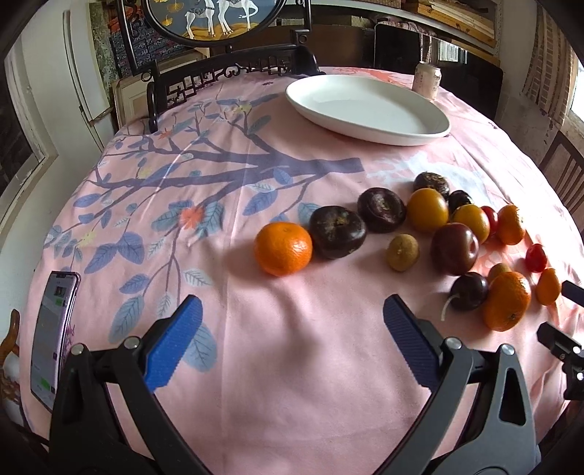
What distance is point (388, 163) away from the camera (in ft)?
0.743

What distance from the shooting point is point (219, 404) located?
99mm

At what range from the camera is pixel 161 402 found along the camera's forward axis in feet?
0.309

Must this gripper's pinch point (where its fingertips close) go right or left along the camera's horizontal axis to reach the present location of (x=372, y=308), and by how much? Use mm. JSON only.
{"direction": "right", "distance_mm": 53}

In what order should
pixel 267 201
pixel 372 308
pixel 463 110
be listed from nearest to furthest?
1. pixel 372 308
2. pixel 267 201
3. pixel 463 110

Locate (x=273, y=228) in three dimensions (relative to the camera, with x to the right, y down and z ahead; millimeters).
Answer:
(-12, -2, 142)

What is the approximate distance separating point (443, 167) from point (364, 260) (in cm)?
18.3

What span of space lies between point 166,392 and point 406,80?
2.607 ft

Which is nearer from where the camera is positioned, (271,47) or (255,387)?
(255,387)

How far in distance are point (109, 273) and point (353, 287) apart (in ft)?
0.690

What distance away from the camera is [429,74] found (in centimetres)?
34.4

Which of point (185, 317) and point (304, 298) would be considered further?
point (304, 298)

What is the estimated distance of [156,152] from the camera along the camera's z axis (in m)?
0.277

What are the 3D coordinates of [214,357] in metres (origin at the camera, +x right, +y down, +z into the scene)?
(-0.048, 0.078, 0.117)

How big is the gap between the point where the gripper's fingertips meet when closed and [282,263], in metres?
0.017

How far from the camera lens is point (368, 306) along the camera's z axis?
0.447 feet

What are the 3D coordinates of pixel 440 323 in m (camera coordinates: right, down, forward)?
(0.103, 0.064, 0.122)

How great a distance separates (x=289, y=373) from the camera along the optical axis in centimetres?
11.3

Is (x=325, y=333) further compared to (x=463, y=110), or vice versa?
(x=463, y=110)

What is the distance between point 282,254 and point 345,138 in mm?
188

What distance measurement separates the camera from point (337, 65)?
921 millimetres

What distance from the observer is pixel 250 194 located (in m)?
0.202

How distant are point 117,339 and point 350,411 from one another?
169 millimetres

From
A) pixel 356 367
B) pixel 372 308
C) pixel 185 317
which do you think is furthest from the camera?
pixel 372 308

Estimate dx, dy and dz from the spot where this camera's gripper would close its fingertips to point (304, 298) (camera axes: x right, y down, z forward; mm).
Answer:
(8, 9, 12)

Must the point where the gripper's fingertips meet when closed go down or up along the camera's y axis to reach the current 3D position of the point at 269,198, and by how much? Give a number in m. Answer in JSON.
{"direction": "up", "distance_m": 0.064}

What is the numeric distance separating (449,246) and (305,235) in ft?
0.333
